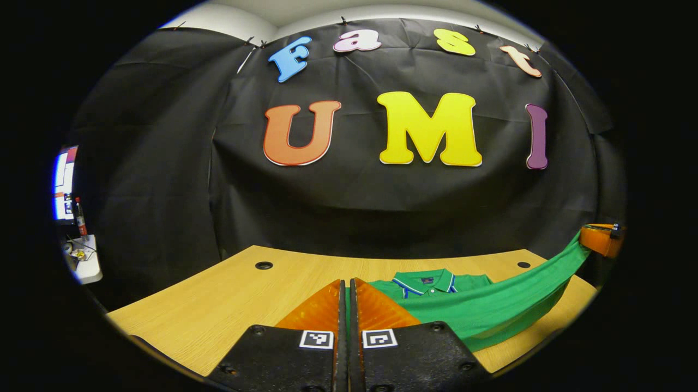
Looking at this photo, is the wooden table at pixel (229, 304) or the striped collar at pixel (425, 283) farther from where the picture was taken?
The farther one is the striped collar.
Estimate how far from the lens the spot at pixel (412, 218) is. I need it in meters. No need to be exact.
About 0.53 m from the camera.
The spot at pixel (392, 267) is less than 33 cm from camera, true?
no
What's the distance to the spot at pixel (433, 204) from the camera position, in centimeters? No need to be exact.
It's roughly 50 cm from the lens.
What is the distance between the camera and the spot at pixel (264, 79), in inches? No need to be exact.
About 23 in from the camera.
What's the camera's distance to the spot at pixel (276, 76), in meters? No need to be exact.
I'd estimate 0.59 m.
